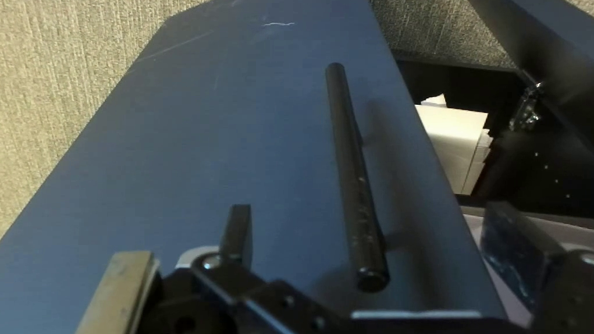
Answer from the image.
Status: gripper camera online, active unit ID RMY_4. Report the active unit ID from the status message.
RMY_4

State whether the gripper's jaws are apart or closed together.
The jaws are apart.

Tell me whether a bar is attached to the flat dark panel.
Yes, a bar is attached to the panel.

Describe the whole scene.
A flat, dark bluish panel with a black bar handle fills the middle of the view, with gripper parts along the bottom edge. To the right is a dark compartment with some pale, flat items inside, and a textured grey-beige surface shows in the background.

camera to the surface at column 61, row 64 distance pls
approx. 89 centimeters

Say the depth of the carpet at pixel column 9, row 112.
approx. 96 centimeters

